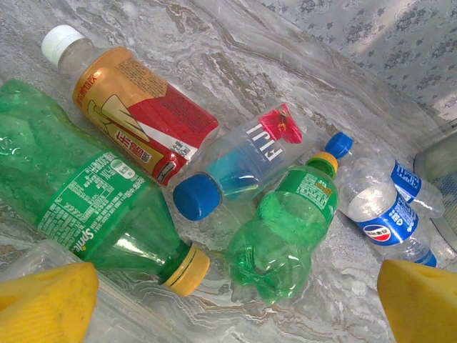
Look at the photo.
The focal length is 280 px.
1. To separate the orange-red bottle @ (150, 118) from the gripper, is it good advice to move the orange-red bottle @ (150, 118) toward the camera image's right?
No.
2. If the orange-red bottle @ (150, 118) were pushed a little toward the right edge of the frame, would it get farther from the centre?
No.
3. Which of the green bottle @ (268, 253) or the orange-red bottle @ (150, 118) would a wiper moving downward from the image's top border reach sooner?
The orange-red bottle.
